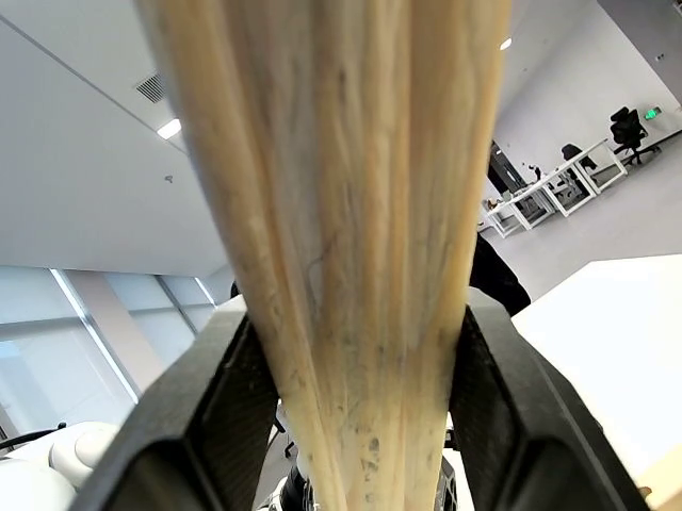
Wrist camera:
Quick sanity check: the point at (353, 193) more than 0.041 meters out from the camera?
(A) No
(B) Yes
(B) Yes
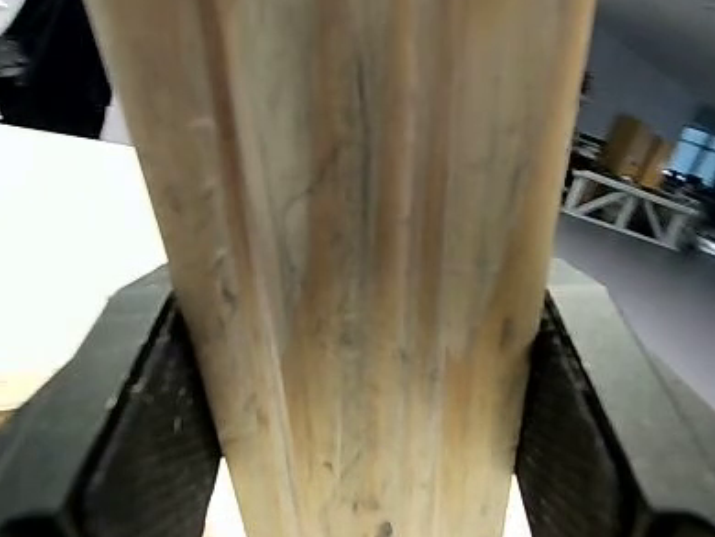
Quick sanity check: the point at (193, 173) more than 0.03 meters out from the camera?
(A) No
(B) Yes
(B) Yes
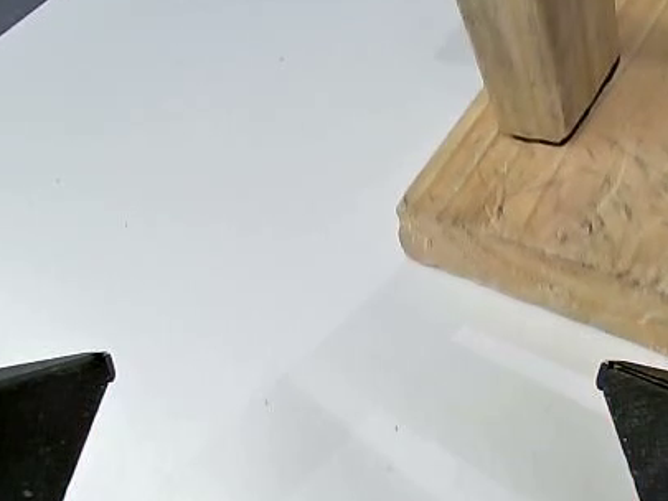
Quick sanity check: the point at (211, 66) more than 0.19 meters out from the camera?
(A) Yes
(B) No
(A) Yes
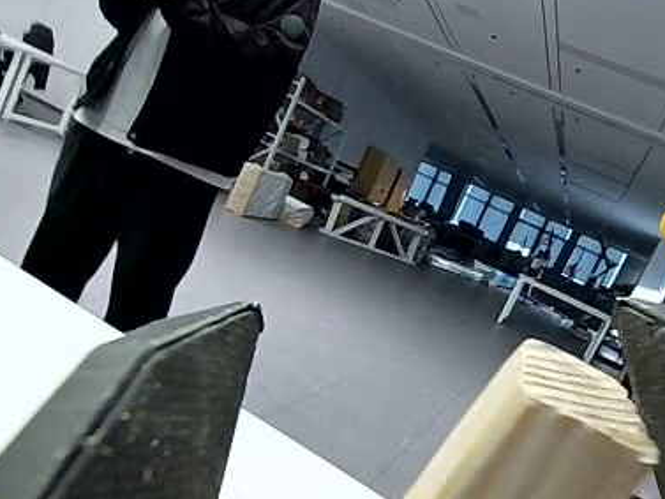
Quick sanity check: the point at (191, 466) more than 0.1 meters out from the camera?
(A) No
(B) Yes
(A) No
